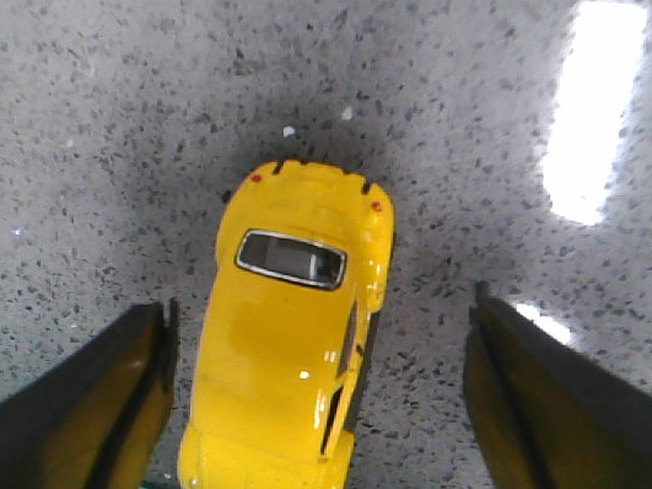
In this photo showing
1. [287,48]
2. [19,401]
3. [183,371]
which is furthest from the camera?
[183,371]

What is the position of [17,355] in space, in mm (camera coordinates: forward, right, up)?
(206, -104, -37)

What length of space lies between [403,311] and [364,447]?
0.147 feet

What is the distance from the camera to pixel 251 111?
0.172 meters

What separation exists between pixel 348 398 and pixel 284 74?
3.54 inches

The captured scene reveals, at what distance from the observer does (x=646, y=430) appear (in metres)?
0.070

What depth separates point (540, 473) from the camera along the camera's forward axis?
0.088m

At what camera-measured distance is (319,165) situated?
0.163m

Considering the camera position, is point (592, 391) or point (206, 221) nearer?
point (592, 391)

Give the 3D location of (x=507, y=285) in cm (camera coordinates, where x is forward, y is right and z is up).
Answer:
(16.9, 5.0, -1.1)

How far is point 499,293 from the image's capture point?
6.67 inches

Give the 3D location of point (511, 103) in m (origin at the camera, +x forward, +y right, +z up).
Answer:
(0.158, 0.049, 0.037)

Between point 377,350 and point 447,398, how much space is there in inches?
0.94

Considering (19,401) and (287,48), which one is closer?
(19,401)

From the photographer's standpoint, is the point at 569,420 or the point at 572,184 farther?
the point at 572,184

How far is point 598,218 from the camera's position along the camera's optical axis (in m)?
0.160

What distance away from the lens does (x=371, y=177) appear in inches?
6.68

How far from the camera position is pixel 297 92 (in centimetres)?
16.9

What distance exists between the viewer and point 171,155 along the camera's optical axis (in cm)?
18.0

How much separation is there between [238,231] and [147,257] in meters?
0.051

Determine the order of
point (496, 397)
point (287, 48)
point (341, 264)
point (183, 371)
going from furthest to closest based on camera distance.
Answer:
point (183, 371), point (287, 48), point (341, 264), point (496, 397)

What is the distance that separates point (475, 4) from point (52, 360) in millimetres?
172

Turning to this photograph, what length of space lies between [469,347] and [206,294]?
97 millimetres
